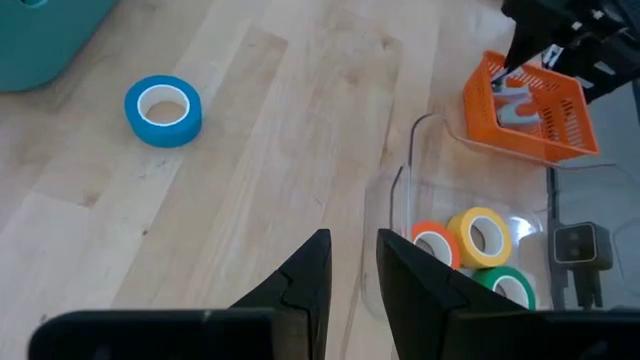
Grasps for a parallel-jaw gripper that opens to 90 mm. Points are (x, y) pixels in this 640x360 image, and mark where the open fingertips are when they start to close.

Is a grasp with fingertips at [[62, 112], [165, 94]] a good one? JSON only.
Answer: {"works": false, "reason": "finger_hits_object"}

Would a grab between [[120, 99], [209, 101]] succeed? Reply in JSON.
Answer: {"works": true}

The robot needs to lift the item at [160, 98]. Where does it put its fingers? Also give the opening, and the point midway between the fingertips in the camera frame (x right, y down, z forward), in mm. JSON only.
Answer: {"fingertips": [[116, 124], [212, 108]], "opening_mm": 84, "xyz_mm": [-145, -62, 300]}

